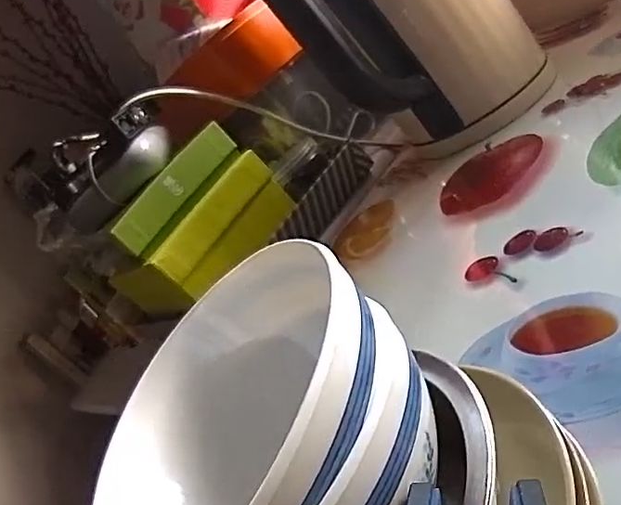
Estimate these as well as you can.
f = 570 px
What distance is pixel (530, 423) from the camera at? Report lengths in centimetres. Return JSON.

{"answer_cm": 15.7}

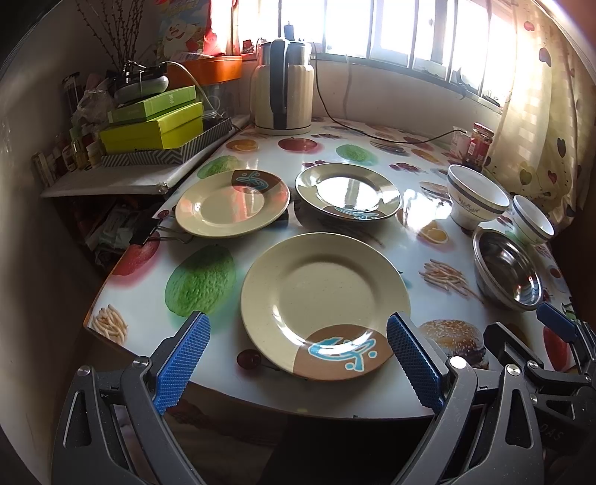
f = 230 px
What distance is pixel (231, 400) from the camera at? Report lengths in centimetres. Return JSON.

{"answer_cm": 14.1}

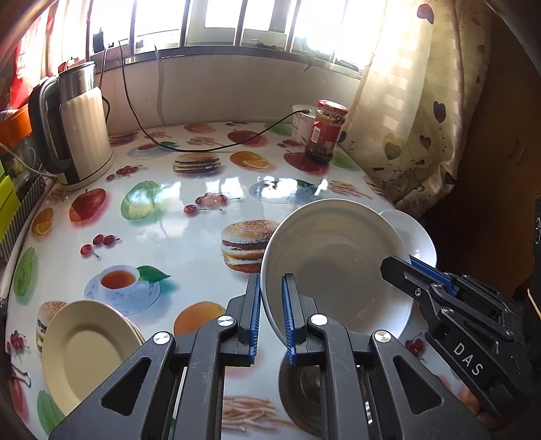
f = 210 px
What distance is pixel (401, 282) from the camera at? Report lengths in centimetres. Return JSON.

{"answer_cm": 11.4}

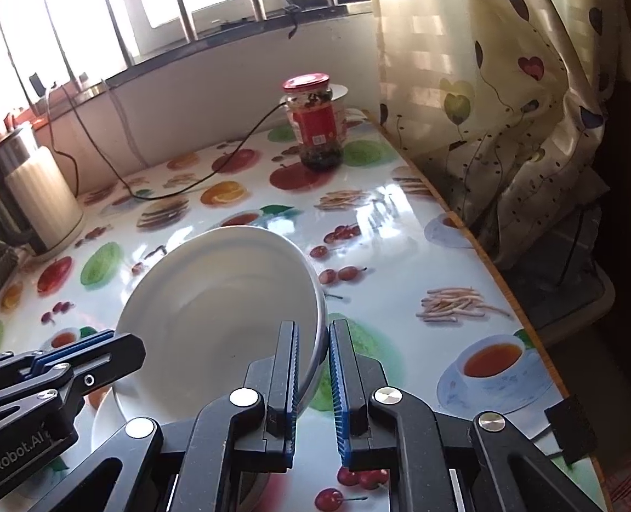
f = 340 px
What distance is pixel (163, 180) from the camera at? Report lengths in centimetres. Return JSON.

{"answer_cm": 59.1}

